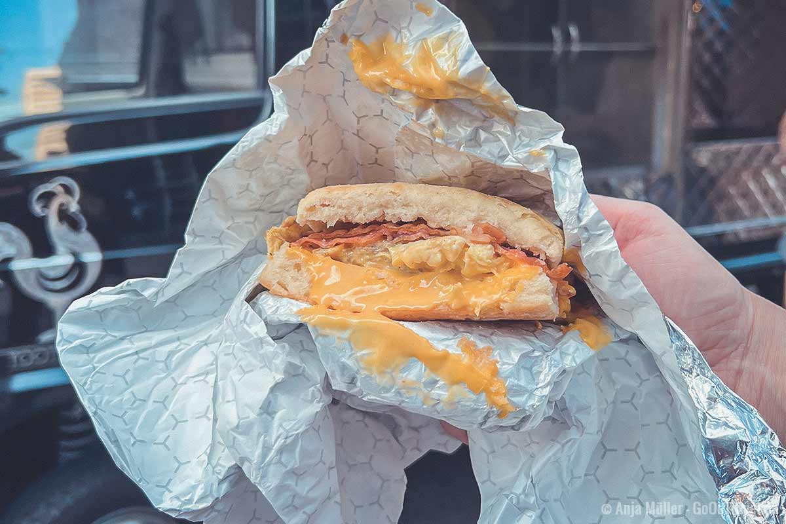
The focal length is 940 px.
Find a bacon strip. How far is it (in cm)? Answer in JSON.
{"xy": [422, 234], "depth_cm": 31.5}
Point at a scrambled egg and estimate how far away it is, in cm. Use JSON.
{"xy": [424, 255], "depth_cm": 30.6}
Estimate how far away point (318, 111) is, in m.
0.336
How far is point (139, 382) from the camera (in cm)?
33.3
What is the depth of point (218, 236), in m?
0.345
